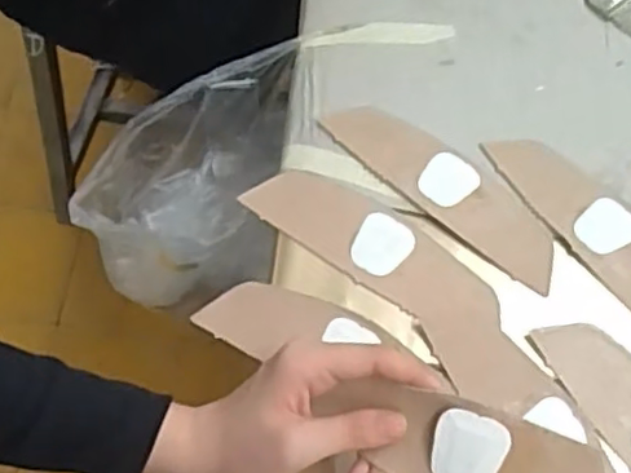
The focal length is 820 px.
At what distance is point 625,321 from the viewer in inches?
19.12

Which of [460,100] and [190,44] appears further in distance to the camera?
[190,44]

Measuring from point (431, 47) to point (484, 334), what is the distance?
0.713 feet

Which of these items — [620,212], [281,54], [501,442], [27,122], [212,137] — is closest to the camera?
[501,442]

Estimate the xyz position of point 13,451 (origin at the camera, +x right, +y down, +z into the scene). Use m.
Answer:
(-0.158, 0.113, 0.424)

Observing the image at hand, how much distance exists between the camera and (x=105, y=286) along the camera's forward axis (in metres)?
1.25

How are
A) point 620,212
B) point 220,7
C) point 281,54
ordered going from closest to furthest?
point 620,212 → point 281,54 → point 220,7

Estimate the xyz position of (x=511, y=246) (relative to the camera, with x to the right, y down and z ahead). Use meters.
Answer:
(0.122, 0.006, 0.509)

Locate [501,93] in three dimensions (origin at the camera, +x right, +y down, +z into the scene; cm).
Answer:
(12.8, -9.8, 56.4)

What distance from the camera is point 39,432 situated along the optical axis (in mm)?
426

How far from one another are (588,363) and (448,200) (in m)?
0.13

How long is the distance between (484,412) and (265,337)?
144mm

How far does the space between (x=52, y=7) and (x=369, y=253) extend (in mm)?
468

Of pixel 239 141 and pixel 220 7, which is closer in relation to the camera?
pixel 239 141

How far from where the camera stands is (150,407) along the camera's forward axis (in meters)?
0.43

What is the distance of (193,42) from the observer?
32.06 inches

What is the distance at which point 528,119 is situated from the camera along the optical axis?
552 millimetres

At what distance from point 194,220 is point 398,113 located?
0.686 ft

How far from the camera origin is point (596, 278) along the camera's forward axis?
0.50m

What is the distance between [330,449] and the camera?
1.302 ft

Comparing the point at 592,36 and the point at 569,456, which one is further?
the point at 592,36

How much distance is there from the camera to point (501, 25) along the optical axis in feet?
1.95

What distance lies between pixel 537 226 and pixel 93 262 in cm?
88.0
